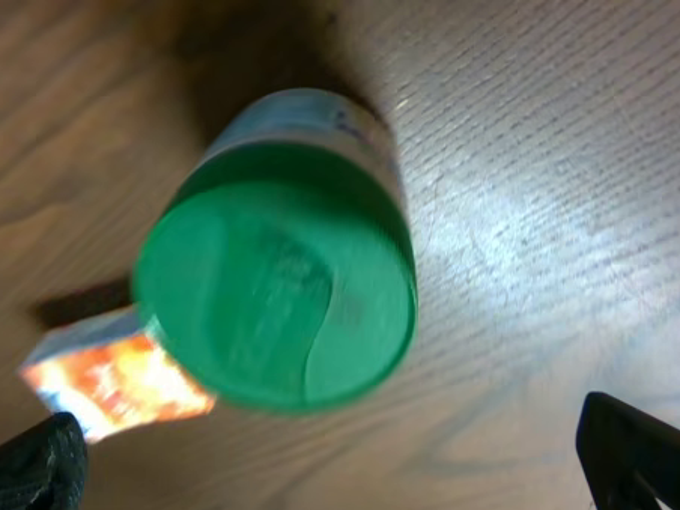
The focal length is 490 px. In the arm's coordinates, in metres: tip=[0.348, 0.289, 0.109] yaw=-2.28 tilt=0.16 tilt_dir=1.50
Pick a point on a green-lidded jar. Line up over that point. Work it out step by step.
Green-lidded jar: at (276, 295)
Spot straight below the gripper: (334, 358)
Offset right in the picture ≈ -0.014 m
Offset up in the picture ≈ 0.017 m
Picture right, in the arm's axes = (cos(yaw), sin(yaw)) = (cos(-2.28), sin(-2.28)) = (-0.651, -0.759)
Picture up, in the arm's axes = (-sin(yaw), cos(yaw)) = (0.759, -0.651)
Move = offset right × picture right + offset up × picture up = -0.014 × (-0.651, -0.759) + 0.017 × (0.759, -0.651) = (0.022, 0.000) m
Target = tip + move = (0.348, 0.289) + (0.022, 0.000) = (0.370, 0.289) m
Length of the move = √(0.022² + 0.000²) = 0.022 m
Lined up already (within 0.02 m)? 0.022 ≥ 0.02, so no
